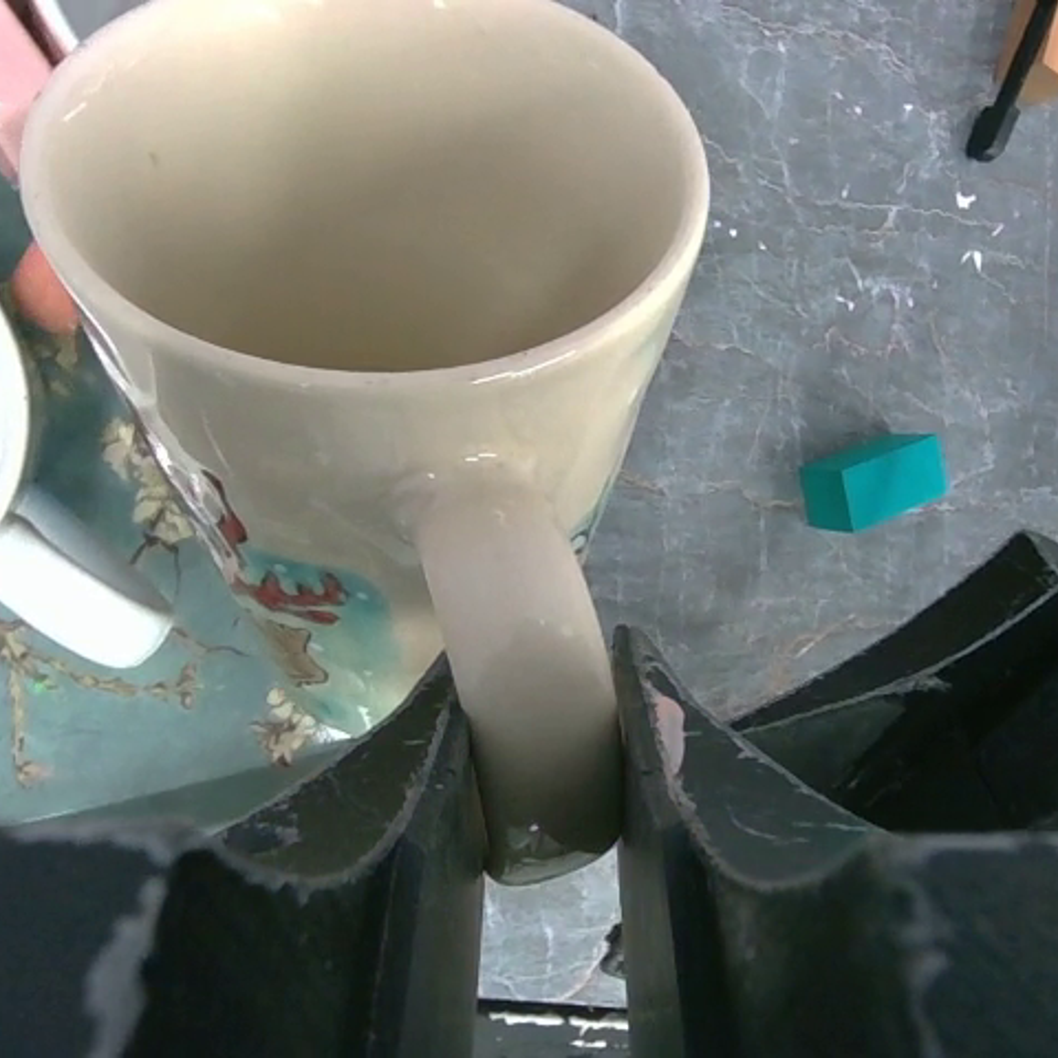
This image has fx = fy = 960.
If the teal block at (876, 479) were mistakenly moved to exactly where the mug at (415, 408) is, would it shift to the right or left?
Left.
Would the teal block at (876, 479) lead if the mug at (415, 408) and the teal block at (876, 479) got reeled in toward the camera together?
No.
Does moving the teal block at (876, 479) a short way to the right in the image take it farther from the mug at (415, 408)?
Yes.
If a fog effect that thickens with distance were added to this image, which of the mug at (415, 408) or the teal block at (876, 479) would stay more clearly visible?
The mug.
